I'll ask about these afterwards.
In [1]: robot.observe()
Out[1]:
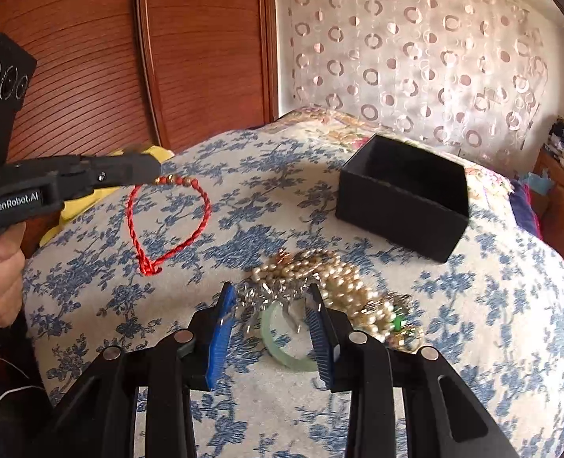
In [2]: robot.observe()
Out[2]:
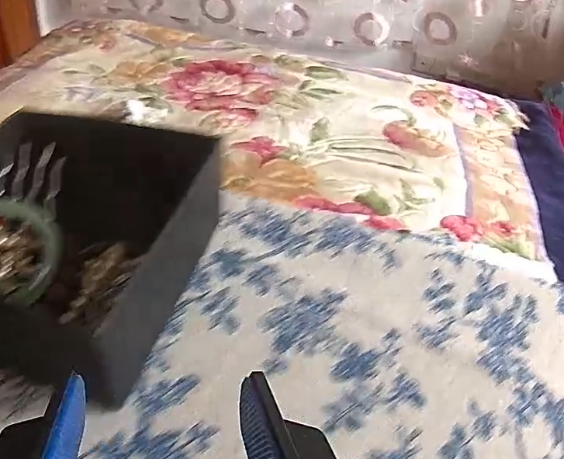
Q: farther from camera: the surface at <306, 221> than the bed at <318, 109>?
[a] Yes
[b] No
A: b
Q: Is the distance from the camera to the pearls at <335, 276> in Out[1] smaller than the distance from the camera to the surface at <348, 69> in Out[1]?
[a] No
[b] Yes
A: b
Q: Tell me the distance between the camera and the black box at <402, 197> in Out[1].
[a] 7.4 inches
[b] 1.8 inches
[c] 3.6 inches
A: a
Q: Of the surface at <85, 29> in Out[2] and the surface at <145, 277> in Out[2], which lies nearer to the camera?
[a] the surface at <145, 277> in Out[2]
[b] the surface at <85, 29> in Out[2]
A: a
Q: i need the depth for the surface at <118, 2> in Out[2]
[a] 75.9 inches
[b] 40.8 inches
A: a
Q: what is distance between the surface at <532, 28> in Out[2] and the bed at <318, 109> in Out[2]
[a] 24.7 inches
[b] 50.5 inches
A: b
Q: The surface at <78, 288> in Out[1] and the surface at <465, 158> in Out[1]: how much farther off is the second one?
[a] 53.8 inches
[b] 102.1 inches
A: a
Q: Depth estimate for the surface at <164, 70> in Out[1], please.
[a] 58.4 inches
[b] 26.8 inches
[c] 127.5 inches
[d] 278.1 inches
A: b
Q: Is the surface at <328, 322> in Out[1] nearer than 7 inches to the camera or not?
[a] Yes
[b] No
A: a
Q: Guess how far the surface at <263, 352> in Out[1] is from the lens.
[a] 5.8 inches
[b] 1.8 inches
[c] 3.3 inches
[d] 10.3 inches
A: a
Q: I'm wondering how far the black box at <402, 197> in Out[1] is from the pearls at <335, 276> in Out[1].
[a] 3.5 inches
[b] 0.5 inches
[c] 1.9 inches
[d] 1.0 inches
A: a
